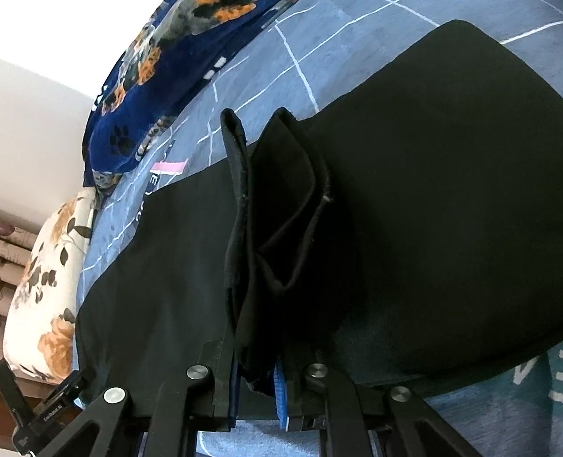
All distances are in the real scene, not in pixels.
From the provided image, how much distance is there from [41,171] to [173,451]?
1.01m

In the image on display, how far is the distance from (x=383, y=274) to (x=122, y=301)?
0.27 m

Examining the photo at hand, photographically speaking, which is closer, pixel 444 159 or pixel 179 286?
pixel 444 159

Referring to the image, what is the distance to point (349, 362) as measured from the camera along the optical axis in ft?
0.34

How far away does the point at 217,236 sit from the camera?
19.1 centimetres

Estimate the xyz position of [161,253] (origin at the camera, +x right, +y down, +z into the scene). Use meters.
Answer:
(-0.111, 0.022, 0.237)

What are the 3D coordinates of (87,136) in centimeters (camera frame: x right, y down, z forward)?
(-48.5, -25.0, 53.9)

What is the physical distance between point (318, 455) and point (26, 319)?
0.87m

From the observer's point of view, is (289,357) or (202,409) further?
(289,357)

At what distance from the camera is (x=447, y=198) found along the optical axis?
0.10m

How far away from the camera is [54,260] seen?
57.2 centimetres

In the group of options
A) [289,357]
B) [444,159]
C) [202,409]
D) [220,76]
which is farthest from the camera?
[220,76]

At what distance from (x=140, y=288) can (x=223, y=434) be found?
0.560ft

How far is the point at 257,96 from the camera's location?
0.25 meters

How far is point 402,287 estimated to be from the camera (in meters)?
0.10

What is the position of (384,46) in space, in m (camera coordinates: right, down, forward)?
(0.082, -0.140, 0.164)

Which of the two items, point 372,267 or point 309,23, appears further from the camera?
point 309,23

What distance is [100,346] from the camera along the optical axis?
27.1cm

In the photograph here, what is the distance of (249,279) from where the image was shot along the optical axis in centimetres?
9.0

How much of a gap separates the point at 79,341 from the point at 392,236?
457 mm

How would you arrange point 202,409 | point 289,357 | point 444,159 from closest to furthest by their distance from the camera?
point 202,409 < point 289,357 < point 444,159

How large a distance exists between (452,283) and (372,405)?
56mm

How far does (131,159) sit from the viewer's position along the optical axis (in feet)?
1.58
